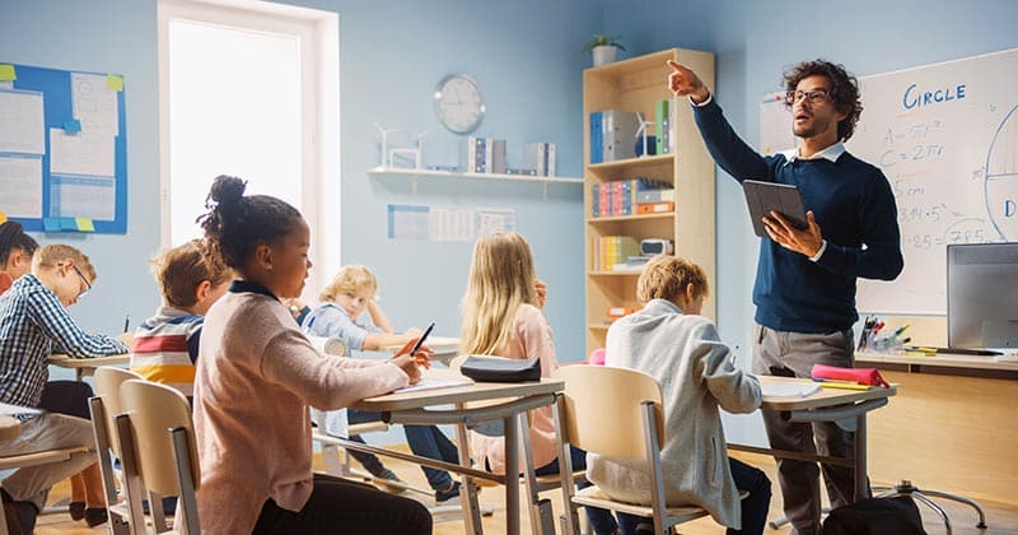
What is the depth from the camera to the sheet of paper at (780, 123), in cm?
575.0
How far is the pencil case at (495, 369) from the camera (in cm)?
256.2
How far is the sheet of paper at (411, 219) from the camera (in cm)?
616.8
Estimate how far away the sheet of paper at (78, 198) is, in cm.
513.3
